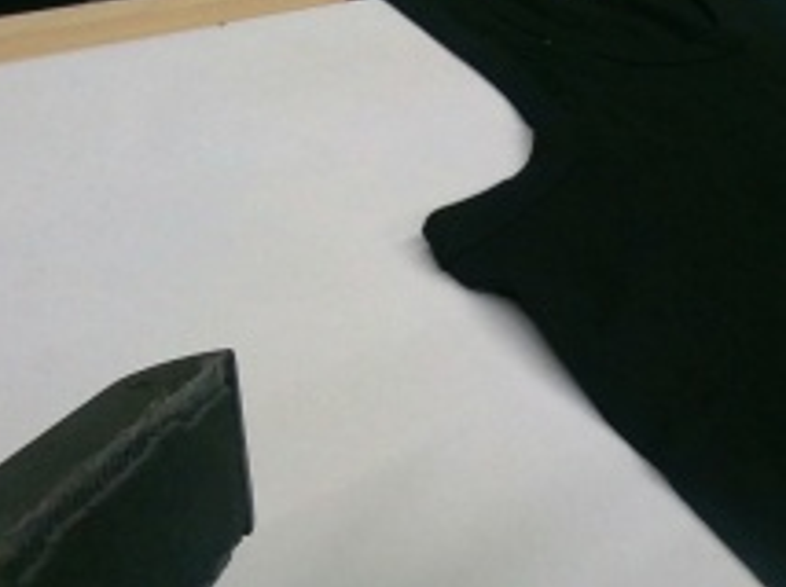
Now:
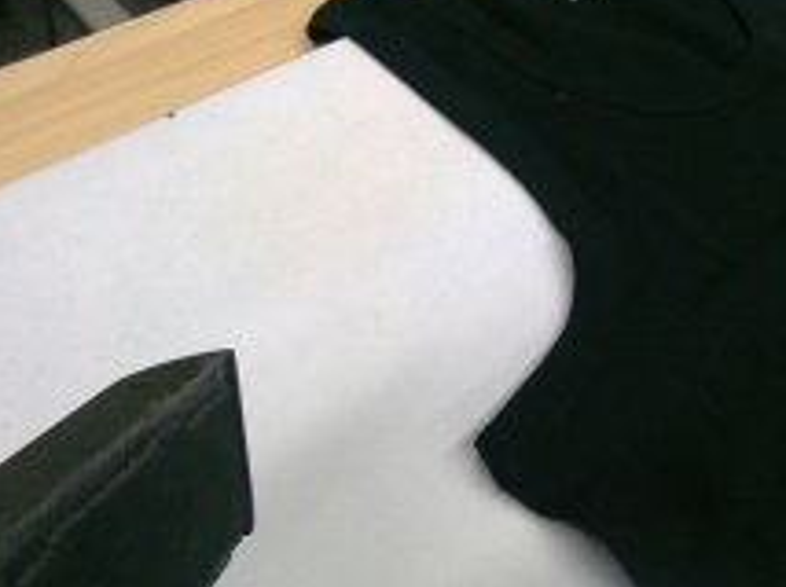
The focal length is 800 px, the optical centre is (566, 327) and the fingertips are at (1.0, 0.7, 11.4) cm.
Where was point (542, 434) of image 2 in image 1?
[482, 231]
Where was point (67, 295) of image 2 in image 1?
[107, 116]
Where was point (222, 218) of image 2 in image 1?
[248, 86]
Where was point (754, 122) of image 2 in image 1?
[710, 74]
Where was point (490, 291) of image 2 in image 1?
[460, 150]
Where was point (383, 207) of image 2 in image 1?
[383, 93]
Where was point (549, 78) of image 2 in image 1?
[539, 31]
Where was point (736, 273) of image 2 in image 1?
[676, 161]
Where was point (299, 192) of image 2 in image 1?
[315, 77]
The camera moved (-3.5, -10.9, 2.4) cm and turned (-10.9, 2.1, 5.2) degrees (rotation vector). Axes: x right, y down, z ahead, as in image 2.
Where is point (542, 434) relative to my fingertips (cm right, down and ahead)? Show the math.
In image 1: (482, 231)
Lens distortion: small
Without the rotation = (482, 231) rotated by (10.9, -2.1, -5.2) degrees = (432, 80)
Parallax in y = 80 - 434 = -354 px
Pixels from centre = 80 - 327 = -247 px
Depth = (focal length * move down - pixels from centre * move ahead) / parallax = (800 * (-10.9) - (-247) * 2.4) / (-354) = (-8720 - (-592.8)) / (-354) = -8127.2 / (-354) = 23.0 cm
Right of the camera = (x - centre x) * depth / focal length = (542 - 566) * 23.0 / 800 = -0.7 cm
Down from the camera = (y - centre y) * depth / focal length = (434 - 327) * 23.0 / 800 = 3.1 cm
Offset = (right, down, depth) - fingertips = (-0.7, 3.1, 23.0) - (1.0, 0.7, 11.4) = (-1.7, 2.4, 11.6) cm
If I closed now, would that point be between the fingertips? no
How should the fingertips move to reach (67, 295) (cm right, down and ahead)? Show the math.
In image 1: (107, 116)
Lens distortion: small
Without the rotation = (107, 116) rotated by (10.9, -2.1, -5.2) degrees = (8, -15)
Parallax in y = -15 - 295 = -310 px
Pixels from centre = -15 - 327 = -342 px
Depth = (focal length * move down - pixels from centre * move ahead) / parallax = (800 * (-10.9) - (-342) * 2.4) / (-310) = (-8720 - (-820.8)) / (-310) = -7899.2 / (-310) = 25.5 cm
Right of the camera = (x - centre x) * depth / focal length = (67 - 566) * 25.5 / 800 = -15.9 cm
Down from the camera = (y - centre y) * depth / focal length = (295 - 327) * 25.5 / 800 = -1.0 cm
Offset = (right, down, depth) - fingertips = (-15.9, -1.0, 25.5) - (1.0, 0.7, 11.4) = (-16.9, -1.7, 14.1) cm
If I closed now, would that point be between the fingertips? no
